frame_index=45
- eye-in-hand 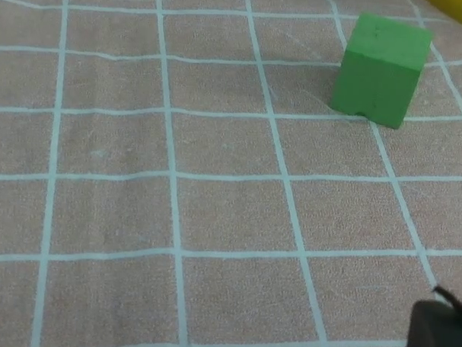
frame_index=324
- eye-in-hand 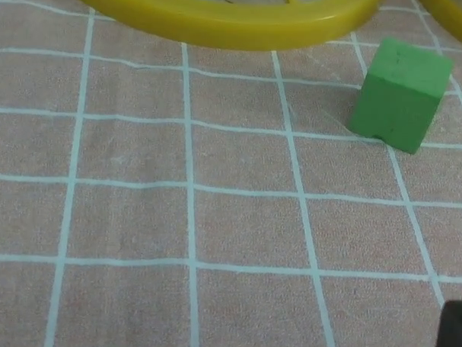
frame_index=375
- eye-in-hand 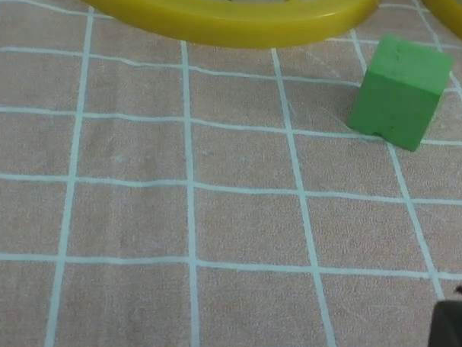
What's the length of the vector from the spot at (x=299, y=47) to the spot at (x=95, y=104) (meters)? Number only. 0.120
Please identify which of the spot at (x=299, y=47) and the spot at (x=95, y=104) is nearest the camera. spot at (x=95, y=104)
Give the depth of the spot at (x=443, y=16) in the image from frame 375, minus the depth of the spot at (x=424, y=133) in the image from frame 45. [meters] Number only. 0.088
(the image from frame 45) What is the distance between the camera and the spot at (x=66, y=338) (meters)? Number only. 0.223
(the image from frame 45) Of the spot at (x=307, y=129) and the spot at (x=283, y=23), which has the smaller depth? spot at (x=307, y=129)
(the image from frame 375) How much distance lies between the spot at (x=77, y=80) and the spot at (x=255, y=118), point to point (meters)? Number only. 0.084
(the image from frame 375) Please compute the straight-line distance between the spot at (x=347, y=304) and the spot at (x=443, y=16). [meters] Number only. 0.224
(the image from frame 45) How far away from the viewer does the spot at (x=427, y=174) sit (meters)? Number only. 0.302
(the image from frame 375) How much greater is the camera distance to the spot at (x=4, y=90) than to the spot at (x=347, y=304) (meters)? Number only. 0.050
